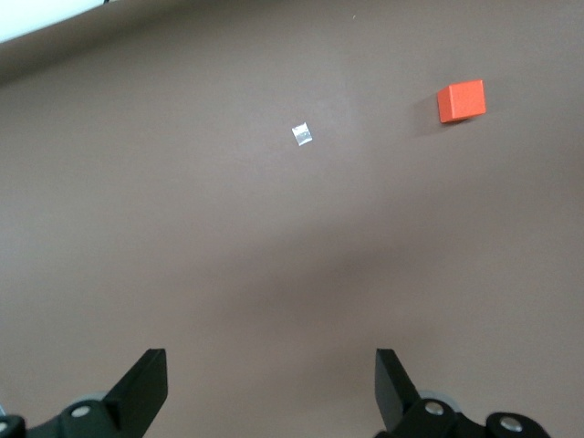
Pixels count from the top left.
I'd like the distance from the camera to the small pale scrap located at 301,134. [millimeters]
562 millimetres
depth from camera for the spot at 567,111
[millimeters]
551 millimetres
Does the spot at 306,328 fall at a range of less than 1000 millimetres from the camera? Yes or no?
yes
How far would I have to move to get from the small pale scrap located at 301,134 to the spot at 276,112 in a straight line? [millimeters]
52 millimetres
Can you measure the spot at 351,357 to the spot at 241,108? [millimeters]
460 millimetres
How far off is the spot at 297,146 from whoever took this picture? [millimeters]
565 millimetres
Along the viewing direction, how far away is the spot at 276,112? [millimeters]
558 millimetres
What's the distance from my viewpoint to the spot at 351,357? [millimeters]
618 millimetres
